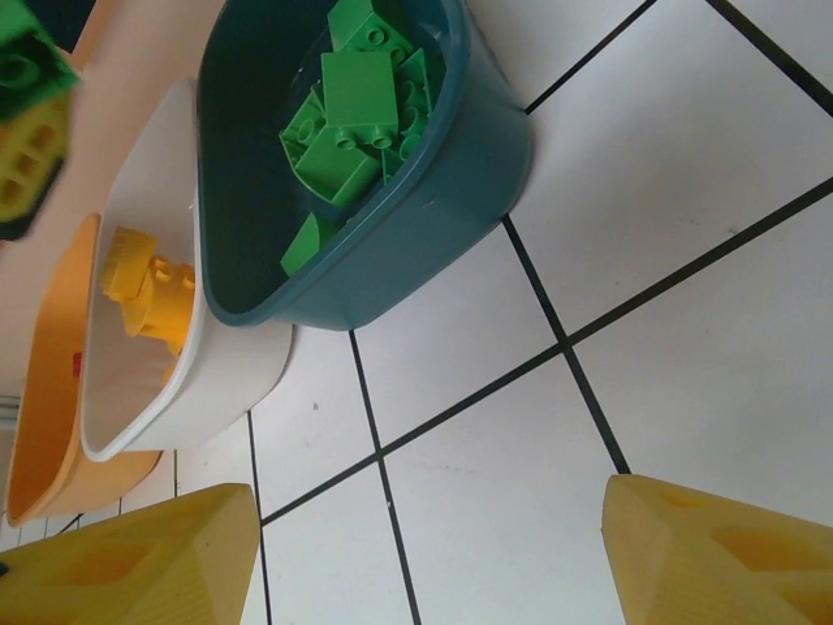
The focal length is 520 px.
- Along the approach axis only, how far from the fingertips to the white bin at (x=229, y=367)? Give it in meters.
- 0.156 m along the approach axis.
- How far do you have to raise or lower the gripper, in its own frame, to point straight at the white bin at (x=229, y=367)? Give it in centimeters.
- Shift 6.8 cm down.
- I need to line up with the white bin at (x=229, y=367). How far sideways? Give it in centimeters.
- 9.8 cm left, roughly.
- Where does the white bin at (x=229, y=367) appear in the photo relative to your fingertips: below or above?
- The white bin at (x=229, y=367) appears above the fingertips in the photo.
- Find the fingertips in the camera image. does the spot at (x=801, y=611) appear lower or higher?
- In the camera image, the spot at (x=801, y=611) appears lower than the fingertips.
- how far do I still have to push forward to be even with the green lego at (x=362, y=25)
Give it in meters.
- The green lego at (x=362, y=25) is 0.234 m ahead.
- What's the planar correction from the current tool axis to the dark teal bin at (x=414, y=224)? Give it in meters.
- You'd move 0.003 m left and 0.020 m up.
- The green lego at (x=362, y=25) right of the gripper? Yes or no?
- no
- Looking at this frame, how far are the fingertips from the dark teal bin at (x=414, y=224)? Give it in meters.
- It's 0.112 m.
